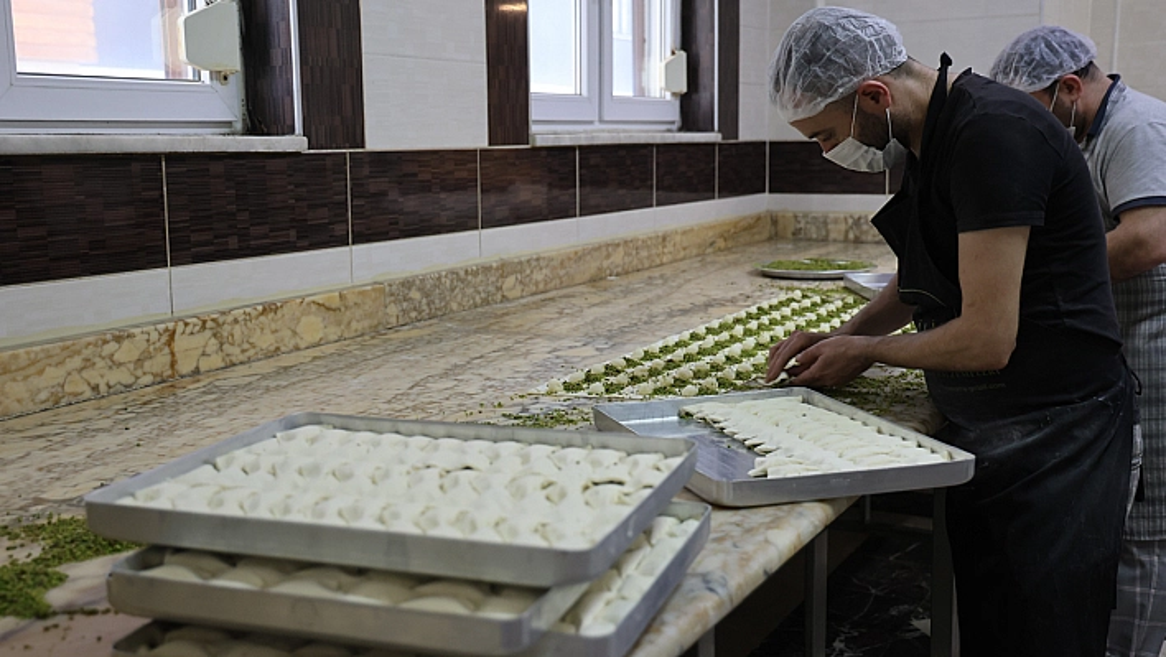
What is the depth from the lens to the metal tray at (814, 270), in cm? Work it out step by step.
Edge pixels: (757, 269), (869, 269)
Real size across the line of sight ≈ 35.3 cm
Size in the image = 869 - 757 = 112 px
Focal length ≈ 1070 px
Distance from the camera = focal length * real size / size in the image = 1070 * 35.3 / 112 = 337.2 cm
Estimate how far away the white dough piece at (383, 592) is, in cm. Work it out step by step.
Edge pixels: (349, 591), (411, 594)
Real size across the line of sight ≈ 4.8 cm
Size in the image = sqrt((411 - 349)^2 + (594 - 591)^2) = 62 px
Distance from the camera = focal length * real size / size in the image = 1070 * 4.8 / 62 = 82.8 cm
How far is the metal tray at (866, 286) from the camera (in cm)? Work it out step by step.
Edge pixels: (843, 277), (895, 277)
Real size across the line of sight ≈ 15.3 cm
Size in the image = 895 - 843 = 52 px
Distance from the camera = focal length * real size / size in the image = 1070 * 15.3 / 52 = 314.8 cm
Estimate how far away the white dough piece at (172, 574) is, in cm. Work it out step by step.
Edge pixels: (143, 571), (203, 578)
Real size across the line of sight ≈ 4.9 cm
Size in the image = sqrt((203 - 143)^2 + (578 - 571)^2) = 60 px
Distance from the camera = focal length * real size / size in the image = 1070 * 4.9 / 60 = 87.4 cm
